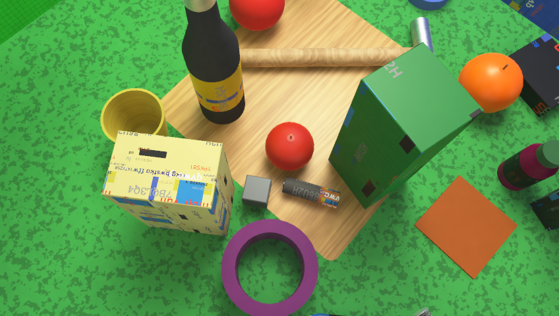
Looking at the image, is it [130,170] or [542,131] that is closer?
[130,170]

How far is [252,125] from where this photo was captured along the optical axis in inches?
22.77

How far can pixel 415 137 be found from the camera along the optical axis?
34.8cm

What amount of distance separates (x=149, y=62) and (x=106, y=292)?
30.8 cm

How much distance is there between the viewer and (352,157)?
18.97 inches

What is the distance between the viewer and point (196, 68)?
1.468ft

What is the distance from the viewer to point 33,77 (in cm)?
59.4

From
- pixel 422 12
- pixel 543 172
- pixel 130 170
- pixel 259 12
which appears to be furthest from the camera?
pixel 422 12

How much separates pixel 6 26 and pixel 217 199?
23.00 inches

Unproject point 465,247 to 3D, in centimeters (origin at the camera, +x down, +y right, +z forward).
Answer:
(11.0, 22.7, 53.0)

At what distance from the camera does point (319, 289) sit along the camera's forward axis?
51.3cm

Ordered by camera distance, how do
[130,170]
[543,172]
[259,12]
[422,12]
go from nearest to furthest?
1. [130,170]
2. [543,172]
3. [259,12]
4. [422,12]

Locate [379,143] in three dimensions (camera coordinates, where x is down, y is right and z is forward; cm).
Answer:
(-1.3, 9.3, 40.2)

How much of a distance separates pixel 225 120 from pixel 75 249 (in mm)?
241

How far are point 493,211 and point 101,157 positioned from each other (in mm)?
504

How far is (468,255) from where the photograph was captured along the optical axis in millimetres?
527

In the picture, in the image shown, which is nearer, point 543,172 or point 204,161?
point 204,161

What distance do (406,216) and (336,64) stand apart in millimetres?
224

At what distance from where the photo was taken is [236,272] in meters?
0.498

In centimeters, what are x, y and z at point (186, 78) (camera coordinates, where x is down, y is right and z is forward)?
(-11.0, -12.8, 59.9)

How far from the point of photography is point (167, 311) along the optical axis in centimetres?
50.1

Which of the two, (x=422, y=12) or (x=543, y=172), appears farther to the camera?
(x=422, y=12)

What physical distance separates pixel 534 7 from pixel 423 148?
644mm
